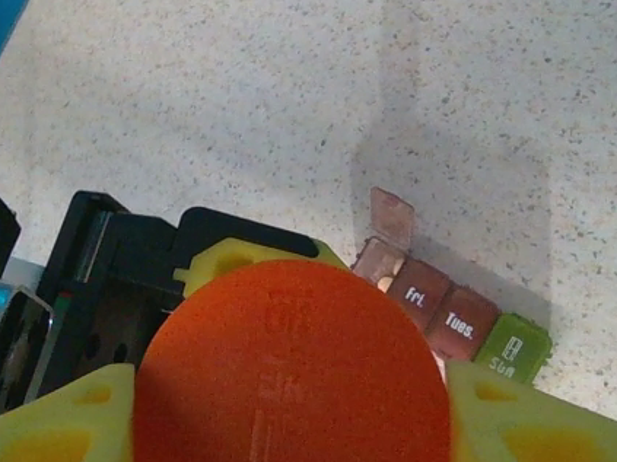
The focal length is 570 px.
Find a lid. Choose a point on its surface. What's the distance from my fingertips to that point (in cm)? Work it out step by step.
Where the fingertips would meet: at (295, 401), depth ~ 9.3 cm
Lid: at (292, 394), depth ~ 8.0 cm
Forward = object depth - fingertip depth = 8.0 - 9.3 = -1.3 cm
Right of the fingertips ~ -0.1 cm
Down from the fingertips ~ -0.6 cm
Straight-line distance = sqrt(forward**2 + right**2 + down**2) = sqrt((-1.3)**2 + (-0.1)**2 + (-0.6)**2) = 1.4 cm
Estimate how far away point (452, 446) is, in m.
0.073
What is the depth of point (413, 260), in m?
0.327
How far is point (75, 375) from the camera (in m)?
0.148
